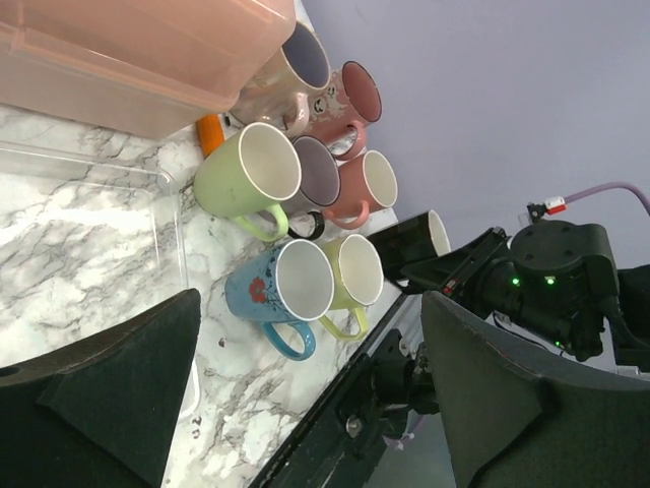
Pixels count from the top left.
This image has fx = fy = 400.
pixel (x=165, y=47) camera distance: 28.0 centimeters.
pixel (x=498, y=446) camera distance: 8.3 centimeters.
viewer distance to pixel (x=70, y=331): 32.3 centimeters.
